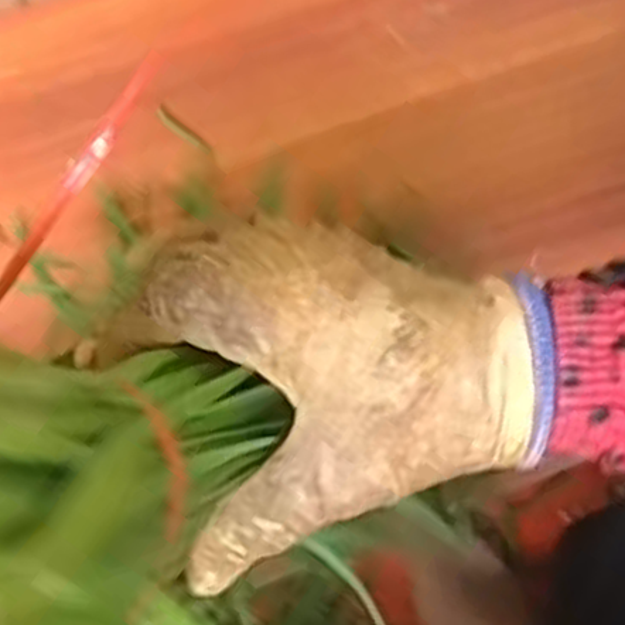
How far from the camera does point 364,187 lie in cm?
62.1

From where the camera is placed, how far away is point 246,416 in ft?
0.977

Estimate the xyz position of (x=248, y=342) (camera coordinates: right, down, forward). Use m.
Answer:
(-0.018, 0.008, 0.291)

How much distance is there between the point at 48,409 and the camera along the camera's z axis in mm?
210

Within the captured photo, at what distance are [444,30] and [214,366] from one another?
430mm

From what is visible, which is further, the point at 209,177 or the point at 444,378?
the point at 209,177

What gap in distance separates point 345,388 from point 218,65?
1.279 ft

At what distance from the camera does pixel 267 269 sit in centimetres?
29.3

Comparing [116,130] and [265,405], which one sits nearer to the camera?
[265,405]

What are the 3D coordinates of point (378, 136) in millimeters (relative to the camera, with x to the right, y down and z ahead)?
(40, -108, 627)

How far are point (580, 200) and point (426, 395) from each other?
365 mm

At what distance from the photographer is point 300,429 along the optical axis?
0.293 metres

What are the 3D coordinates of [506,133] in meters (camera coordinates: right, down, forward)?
(0.119, -0.110, 0.633)

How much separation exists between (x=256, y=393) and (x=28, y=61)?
406 millimetres

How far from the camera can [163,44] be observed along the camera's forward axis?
63.5 cm

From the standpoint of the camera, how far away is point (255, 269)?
0.294 meters

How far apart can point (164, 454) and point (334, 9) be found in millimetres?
451

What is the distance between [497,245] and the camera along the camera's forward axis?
2.019ft

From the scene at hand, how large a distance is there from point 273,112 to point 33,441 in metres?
0.453

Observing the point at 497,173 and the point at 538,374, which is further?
the point at 497,173

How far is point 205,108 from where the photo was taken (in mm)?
623
